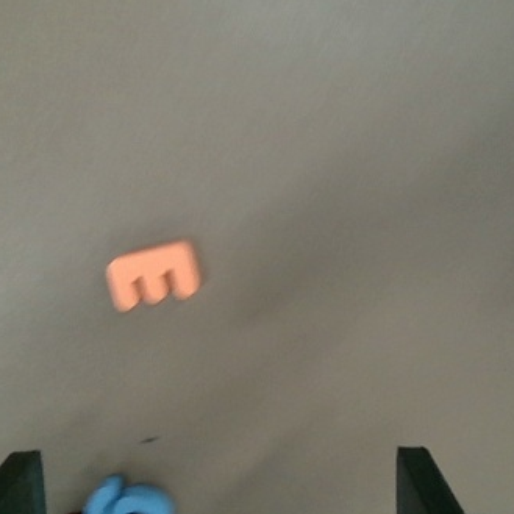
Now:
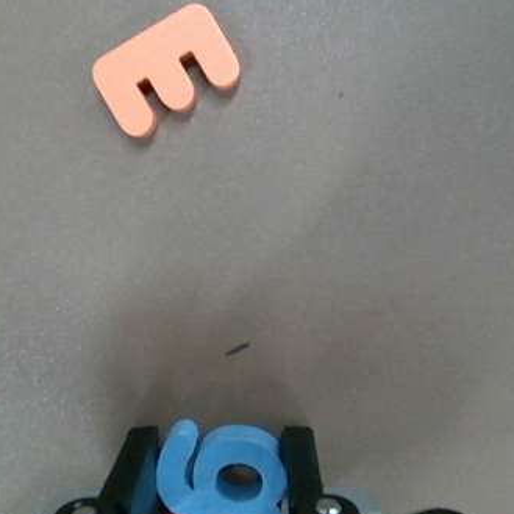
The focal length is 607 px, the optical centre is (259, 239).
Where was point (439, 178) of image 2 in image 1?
[299, 377]
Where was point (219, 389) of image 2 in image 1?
[132, 460]
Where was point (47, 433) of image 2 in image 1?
hidden
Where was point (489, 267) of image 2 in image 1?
[313, 436]
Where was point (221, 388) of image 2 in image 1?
[133, 460]
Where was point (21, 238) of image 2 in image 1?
[36, 339]
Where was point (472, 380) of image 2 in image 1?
[285, 496]
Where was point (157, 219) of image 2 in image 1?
[123, 352]
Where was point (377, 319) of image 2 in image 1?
[238, 446]
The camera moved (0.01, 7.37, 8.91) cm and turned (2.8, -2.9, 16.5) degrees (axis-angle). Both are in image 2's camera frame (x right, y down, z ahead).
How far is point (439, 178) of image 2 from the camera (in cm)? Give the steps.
In image 1: (299, 377)
Lens distortion: small
Corrected for the turn = (299, 377) rotated by (-2.8, 2.9, -16.5) degrees = (373, 387)
Parallax in y = 387 - 178 = 209 px
Pixels from centre = 387 - 239 = 148 px
Depth = (focal length × move down - pixels from centre × move ahead) / parallax = (607 × 7.37 - 148 × 8.91) / 209 = (4473.59 - 1318.68) / 209 = 3154.91 / 209 = 15.1 cm
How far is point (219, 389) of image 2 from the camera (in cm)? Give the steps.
In image 1: (132, 460)
Lens distortion: small
Corrected for the turn = (132, 460) rotated by (-2.8, 2.9, -16.5) degrees = (234, 515)
Parallax in y = 515 - 389 = 126 px
Pixels from centre = 515 - 239 = 276 px
Depth = (focal length × move down - pixels from centre × move ahead) / parallax = (607 × 7.37 - 276 × 8.91) / 126 = (4473.59 - 2459.16) / 126 = 2014.43 / 126 = 16.0 cm
